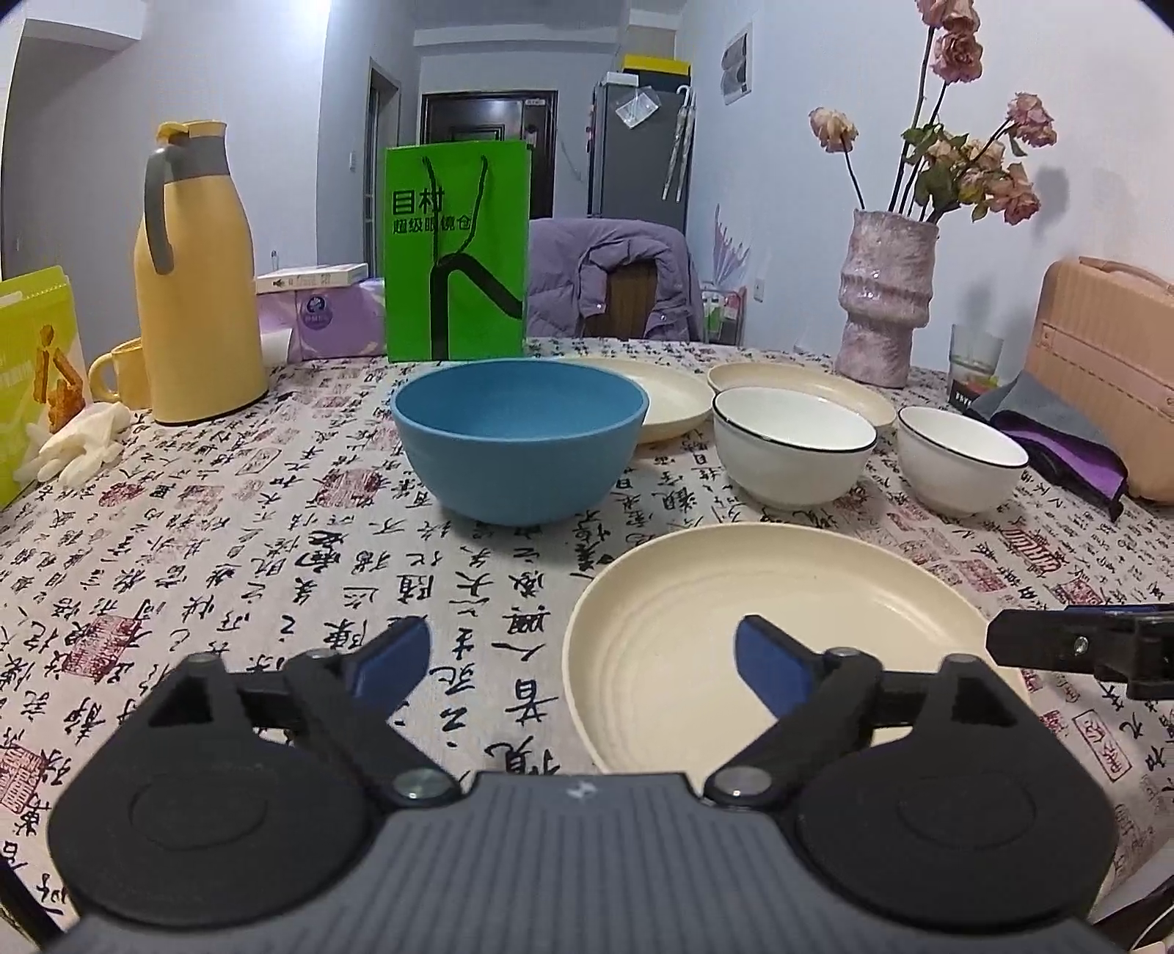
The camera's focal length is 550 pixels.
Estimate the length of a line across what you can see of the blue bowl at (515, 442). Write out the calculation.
Real span ≈ 12.6 cm
Edges: (401, 442), (637, 442)
Span in the image = 637 − 401 = 236 px
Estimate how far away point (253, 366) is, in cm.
50.3
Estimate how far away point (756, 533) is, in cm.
27.8
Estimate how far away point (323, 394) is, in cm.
53.9
